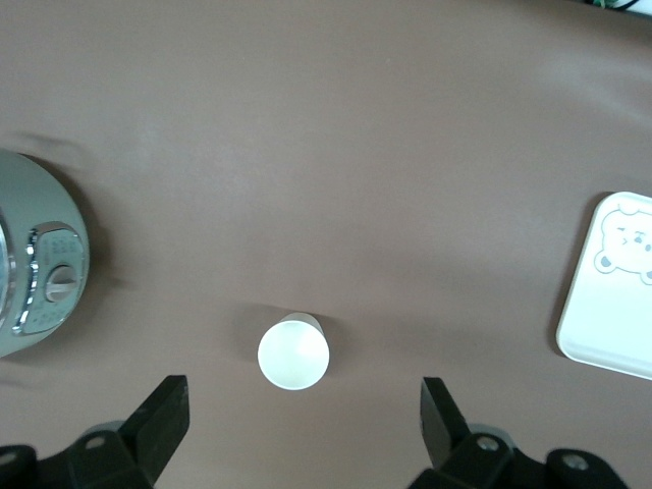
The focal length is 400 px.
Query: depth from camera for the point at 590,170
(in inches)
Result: 19.4
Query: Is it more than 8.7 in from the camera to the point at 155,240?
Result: yes
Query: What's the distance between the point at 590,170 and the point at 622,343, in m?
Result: 0.228
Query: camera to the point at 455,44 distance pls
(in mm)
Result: 478
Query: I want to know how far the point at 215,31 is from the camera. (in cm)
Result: 47.5
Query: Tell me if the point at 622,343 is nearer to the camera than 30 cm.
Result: no
